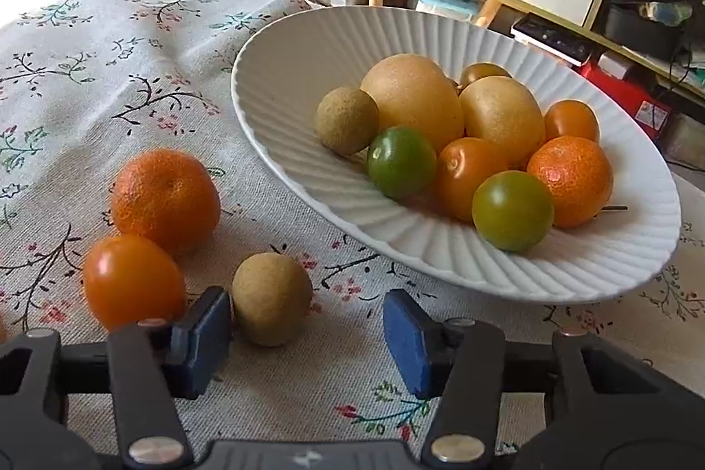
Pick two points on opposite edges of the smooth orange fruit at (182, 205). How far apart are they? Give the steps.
Physical size ≈ 3.7 cm
Endpoints: (117, 178), (218, 220)
Size in pixels = sqrt((218 - 117)^2 + (220 - 178)^2) = 109 px
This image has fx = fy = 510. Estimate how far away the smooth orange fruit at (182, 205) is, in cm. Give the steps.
Distance from the camera = focal length * physical size / size in pixels = 510 * 3.7 / 109 = 17.3 cm
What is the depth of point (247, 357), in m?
0.15
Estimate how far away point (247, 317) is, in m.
0.15
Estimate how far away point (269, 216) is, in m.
0.20
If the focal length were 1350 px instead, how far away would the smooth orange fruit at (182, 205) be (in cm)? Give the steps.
Distance from the camera = focal length * physical size / size in pixels = 1350 * 3.7 / 109 = 45.8 cm
